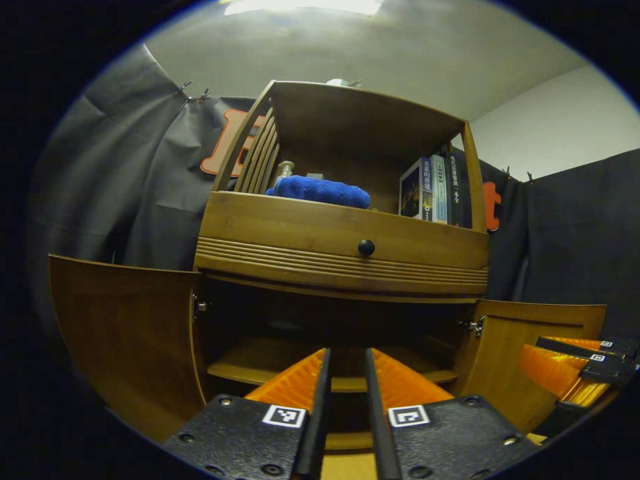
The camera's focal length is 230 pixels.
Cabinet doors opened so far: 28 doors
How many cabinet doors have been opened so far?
28 doors
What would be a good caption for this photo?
A robot gripper faces a wooden cabinet with its lower doors wide open.
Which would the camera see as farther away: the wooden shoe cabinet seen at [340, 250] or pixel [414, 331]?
pixel [414, 331]
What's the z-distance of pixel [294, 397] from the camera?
approx. 7.8 centimeters
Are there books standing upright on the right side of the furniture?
Yes, there are.
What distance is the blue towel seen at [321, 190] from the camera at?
approx. 39.5 centimeters
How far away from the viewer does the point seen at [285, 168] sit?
approx. 60.7 centimeters
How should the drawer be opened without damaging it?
Grip the round black knob and pull it straight out slowly.
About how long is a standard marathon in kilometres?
About 42 kilometres
